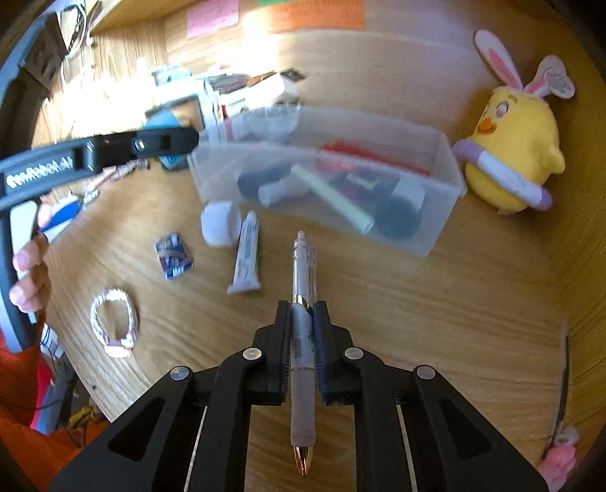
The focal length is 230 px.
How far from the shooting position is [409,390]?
0.198ft

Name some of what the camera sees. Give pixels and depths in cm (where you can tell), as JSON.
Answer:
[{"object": "white tube", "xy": [247, 253], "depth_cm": 18.1}, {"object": "white cap", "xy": [220, 223], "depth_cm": 17.6}, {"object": "bin", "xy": [447, 178], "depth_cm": 16.5}, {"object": "small blue box", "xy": [174, 255], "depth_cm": 18.8}, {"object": "clear pen", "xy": [302, 302]}, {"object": "bead bracelet", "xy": [114, 321]}]

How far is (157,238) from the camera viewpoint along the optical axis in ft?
0.713

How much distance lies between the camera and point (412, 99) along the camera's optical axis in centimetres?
29.1

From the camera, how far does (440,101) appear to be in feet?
0.882

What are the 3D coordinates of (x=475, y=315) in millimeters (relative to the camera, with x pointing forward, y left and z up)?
(140, -139, -50)

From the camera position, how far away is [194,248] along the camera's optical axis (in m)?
0.204

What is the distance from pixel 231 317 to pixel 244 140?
9.30 inches

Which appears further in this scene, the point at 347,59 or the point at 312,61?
the point at 312,61

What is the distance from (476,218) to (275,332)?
0.268 metres

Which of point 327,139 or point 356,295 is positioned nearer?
point 356,295

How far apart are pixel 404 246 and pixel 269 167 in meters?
0.134

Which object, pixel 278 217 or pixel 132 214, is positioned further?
pixel 132 214

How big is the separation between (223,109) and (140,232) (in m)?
0.245

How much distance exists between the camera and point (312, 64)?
12.27 inches

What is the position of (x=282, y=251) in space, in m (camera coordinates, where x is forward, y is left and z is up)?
(0.197, 0.013, 0.000)

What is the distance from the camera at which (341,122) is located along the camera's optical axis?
27.1 centimetres

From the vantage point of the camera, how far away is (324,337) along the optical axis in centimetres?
8.3
